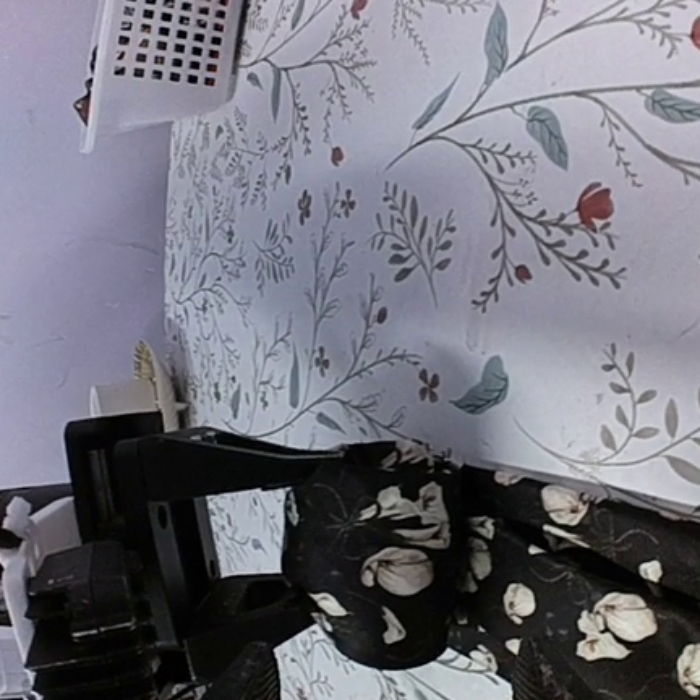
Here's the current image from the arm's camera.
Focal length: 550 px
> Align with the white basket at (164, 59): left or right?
left
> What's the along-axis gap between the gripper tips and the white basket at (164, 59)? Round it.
12 inches
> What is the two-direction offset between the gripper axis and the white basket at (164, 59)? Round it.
6 inches to the left, 6 inches up
